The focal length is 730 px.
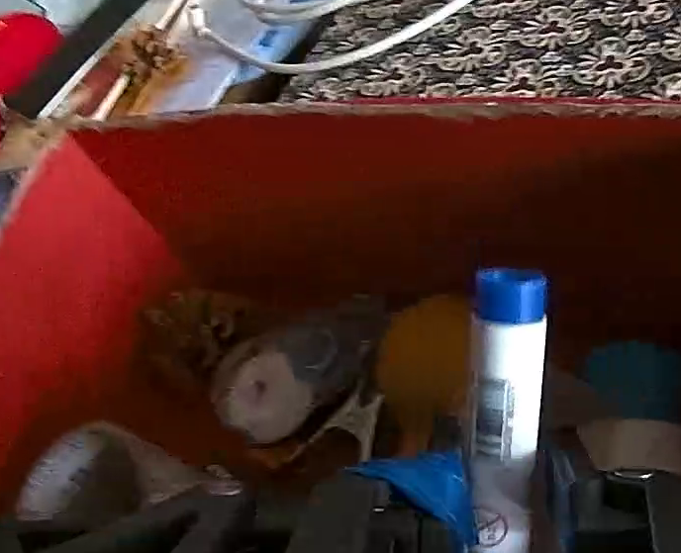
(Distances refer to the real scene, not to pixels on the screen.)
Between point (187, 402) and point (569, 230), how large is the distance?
197mm

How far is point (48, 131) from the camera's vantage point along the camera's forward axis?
1.943 ft

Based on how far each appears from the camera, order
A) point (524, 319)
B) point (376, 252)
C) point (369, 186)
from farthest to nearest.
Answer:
point (376, 252) > point (369, 186) > point (524, 319)

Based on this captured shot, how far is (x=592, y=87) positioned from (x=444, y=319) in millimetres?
181

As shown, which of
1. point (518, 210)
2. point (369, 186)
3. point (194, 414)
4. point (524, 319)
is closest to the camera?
point (524, 319)

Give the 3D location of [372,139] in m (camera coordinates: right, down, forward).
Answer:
(0.009, -0.042, 0.226)

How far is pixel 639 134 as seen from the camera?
0.568 feet

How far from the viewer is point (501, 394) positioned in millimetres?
114

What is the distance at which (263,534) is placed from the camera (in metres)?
0.086

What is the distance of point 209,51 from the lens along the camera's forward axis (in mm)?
570

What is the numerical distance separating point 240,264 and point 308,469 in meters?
0.100

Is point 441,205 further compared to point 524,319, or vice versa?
point 441,205

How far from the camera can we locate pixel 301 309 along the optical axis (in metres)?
0.331

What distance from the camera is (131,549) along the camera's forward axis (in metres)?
0.082

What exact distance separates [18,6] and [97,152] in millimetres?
563

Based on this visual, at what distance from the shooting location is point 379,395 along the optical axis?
288 mm

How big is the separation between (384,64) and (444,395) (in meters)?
0.266

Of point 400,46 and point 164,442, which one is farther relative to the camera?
point 400,46

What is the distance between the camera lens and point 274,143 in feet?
0.818

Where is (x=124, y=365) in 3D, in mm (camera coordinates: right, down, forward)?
(-105, 42, 343)

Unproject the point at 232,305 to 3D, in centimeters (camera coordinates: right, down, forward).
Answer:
(-5.0, 1.3, 34.1)

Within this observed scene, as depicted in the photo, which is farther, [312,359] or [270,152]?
[312,359]

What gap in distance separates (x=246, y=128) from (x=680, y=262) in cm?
14.8
